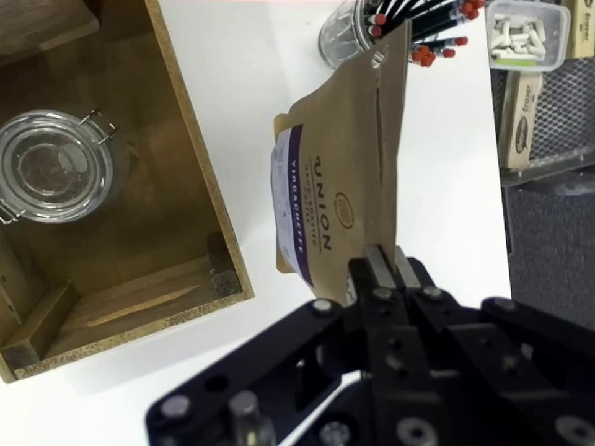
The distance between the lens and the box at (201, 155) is 35 centimetres.
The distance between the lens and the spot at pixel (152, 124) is 46 centimetres.
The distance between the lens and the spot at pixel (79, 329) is 40 centimetres.
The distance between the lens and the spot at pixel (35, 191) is 36 centimetres.
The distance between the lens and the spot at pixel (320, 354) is 11 centimetres.
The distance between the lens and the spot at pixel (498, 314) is 12 centimetres.
